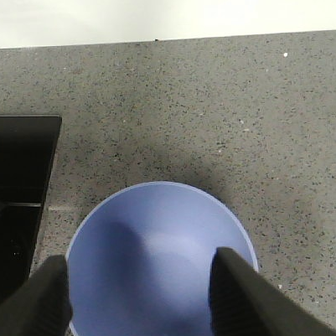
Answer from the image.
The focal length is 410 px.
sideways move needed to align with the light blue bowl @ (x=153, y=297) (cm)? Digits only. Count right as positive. 1.4
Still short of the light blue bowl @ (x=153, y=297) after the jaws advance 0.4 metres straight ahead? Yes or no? no
